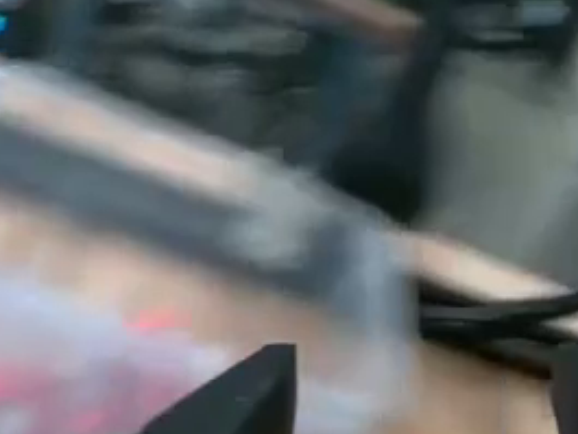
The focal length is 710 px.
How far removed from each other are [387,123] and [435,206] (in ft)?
0.242

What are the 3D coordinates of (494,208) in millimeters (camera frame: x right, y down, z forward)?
(837, -36, 2814)

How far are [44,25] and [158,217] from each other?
51.38 inches

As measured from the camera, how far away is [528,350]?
0.612m

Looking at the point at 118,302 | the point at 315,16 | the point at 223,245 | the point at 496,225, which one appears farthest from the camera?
the point at 496,225

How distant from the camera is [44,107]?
0.667 m

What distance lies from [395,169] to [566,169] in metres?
3.176

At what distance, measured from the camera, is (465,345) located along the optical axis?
613 millimetres

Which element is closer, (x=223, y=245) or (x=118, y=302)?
(x=118, y=302)

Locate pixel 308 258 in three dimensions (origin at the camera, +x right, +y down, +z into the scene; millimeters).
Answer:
(18, 36, 618)

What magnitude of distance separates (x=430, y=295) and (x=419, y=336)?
0.049 m

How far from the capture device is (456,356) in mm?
597

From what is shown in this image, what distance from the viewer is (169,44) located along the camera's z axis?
2602 millimetres

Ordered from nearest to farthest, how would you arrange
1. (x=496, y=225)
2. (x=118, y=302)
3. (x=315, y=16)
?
(x=118, y=302) < (x=315, y=16) < (x=496, y=225)

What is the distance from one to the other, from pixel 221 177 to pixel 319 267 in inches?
5.26

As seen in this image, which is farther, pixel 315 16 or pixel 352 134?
pixel 315 16

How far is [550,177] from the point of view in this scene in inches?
128.75

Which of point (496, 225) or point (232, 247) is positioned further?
point (496, 225)

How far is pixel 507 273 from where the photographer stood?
72.7 cm

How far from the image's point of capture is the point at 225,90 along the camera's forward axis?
258.4 cm

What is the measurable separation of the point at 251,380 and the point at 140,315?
42.8 cm

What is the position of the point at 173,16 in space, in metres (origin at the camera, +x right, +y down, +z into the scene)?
(-0.418, -0.740, 2.721)

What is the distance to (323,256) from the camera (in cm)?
62.2
